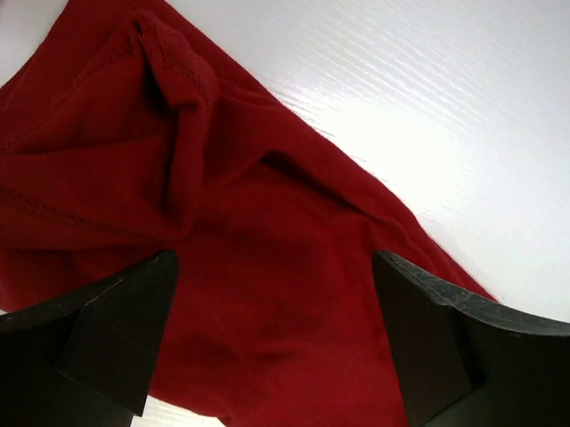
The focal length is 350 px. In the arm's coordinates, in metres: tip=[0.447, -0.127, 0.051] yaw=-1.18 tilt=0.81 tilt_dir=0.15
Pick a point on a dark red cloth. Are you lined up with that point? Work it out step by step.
Dark red cloth: at (143, 146)
Spot straight below the gripper: (262, 244)
Error right in the image ≈ -0.053 m
Error up in the image ≈ 0.047 m
Image right, in the arm's axes = (cos(yaw), sin(yaw)) = (cos(-1.18), sin(-1.18)) = (0.381, -0.925)
Image up, in the arm's axes = (-sin(yaw), cos(yaw)) = (0.925, 0.381)
Move = error right × image right + error up × image up = -0.053 × (0.381, -0.925) + 0.047 × (0.925, 0.381) = (0.023, 0.067) m
Goal = tip + move = (0.447, -0.127) + (0.023, 0.067) = (0.470, -0.060) m
Length of the move = √(0.023² + 0.067²) = 0.071 m
Lined up (within 0.02 m)? 0.071 ≥ 0.02, so no
